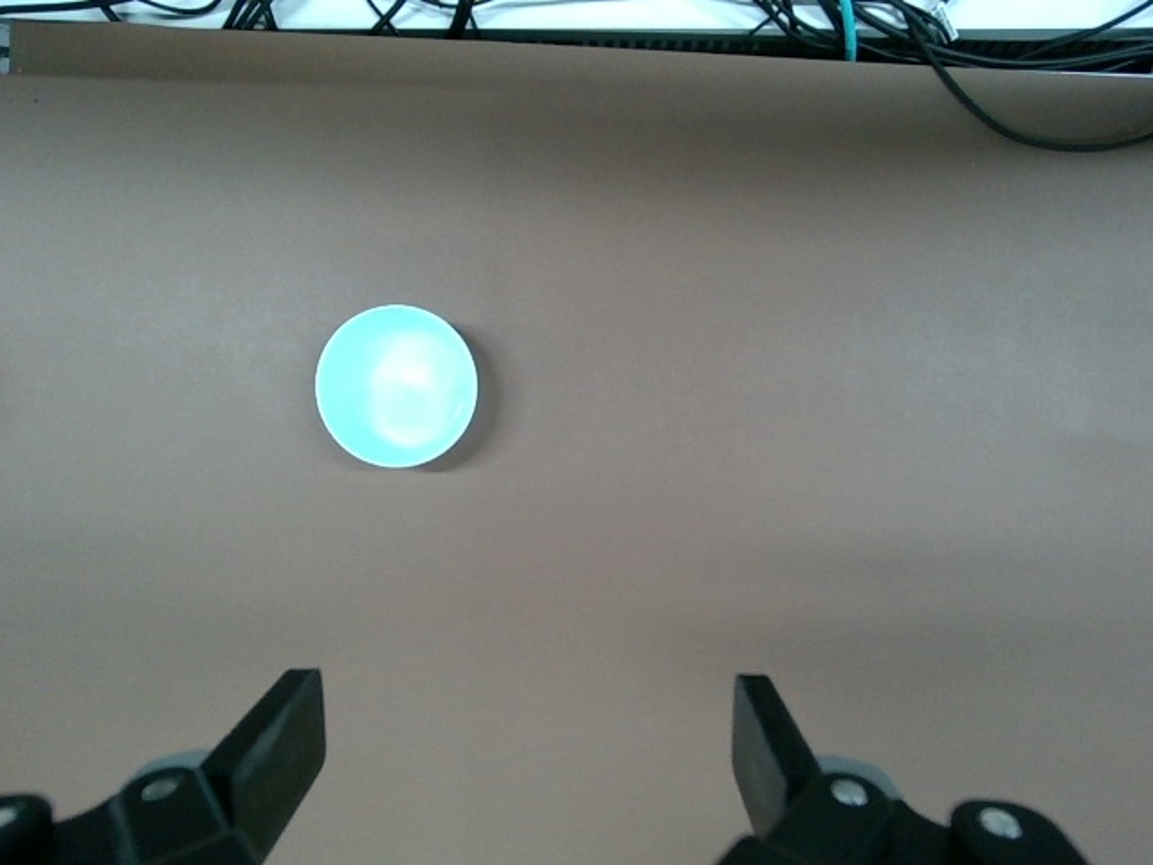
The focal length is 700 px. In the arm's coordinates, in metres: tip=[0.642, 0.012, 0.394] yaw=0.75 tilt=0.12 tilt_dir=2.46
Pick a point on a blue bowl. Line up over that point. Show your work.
Blue bowl: pixel (397, 386)
Spot straight below the gripper: (571, 511)
Error right in the picture: about -0.136 m
Error up in the picture: about 0.101 m
Picture right, in the arm's axes = (cos(yaw), sin(yaw)) = (cos(0.75), sin(0.75)) = (0.732, 0.682)
Picture up, in the arm's axes = (-sin(yaw), cos(yaw)) = (-0.682, 0.732)
Move = error right * picture right + error up * picture up = -0.136 * (0.732, 0.682) + 0.101 * (-0.682, 0.732) = (-0.168, -0.019) m
Target = tip + move = (0.642, 0.012) + (-0.168, -0.019) = (0.474, -0.007) m
Distance to move = sqrt((-0.168)^2 + (-0.019)^2) = 0.169 m
Lined up already (within 0.02 m)? 0.169 >= 0.02, so no
